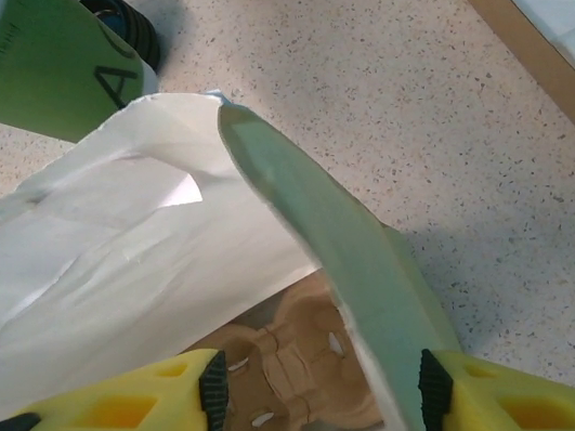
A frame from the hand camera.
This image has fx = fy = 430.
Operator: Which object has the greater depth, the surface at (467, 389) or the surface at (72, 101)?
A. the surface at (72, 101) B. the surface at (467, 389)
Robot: A
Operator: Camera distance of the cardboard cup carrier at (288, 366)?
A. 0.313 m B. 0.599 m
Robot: A
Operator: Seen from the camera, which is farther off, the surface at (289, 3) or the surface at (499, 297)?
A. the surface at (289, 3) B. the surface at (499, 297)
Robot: A
